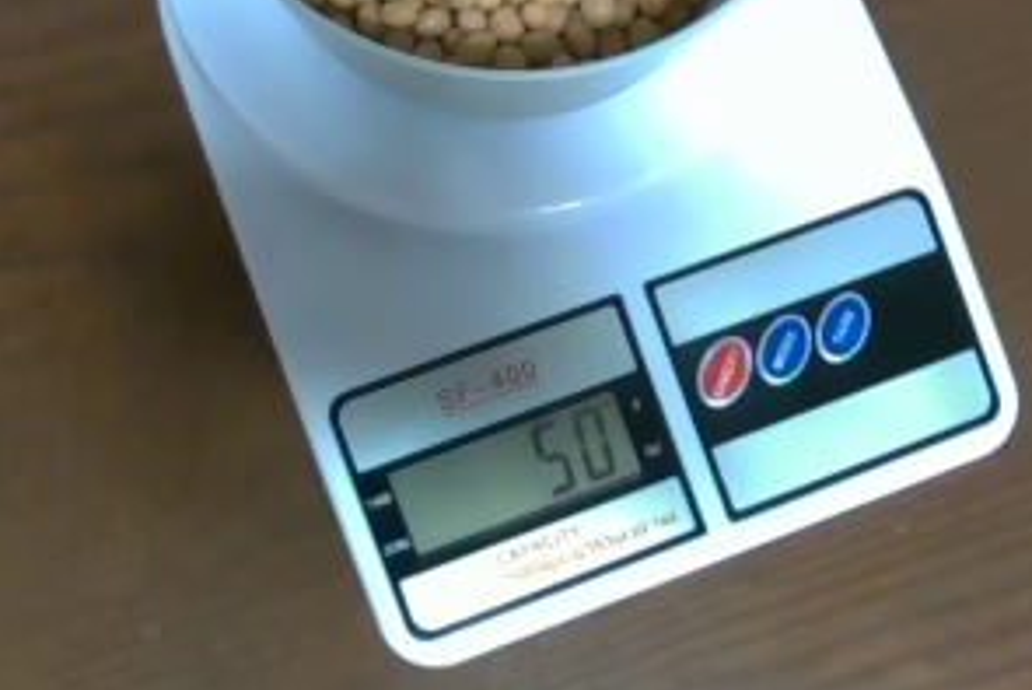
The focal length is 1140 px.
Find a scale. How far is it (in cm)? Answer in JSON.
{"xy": [295, 278], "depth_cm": 24.4}
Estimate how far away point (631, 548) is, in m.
0.249
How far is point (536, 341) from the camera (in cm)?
25.0
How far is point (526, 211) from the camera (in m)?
0.237
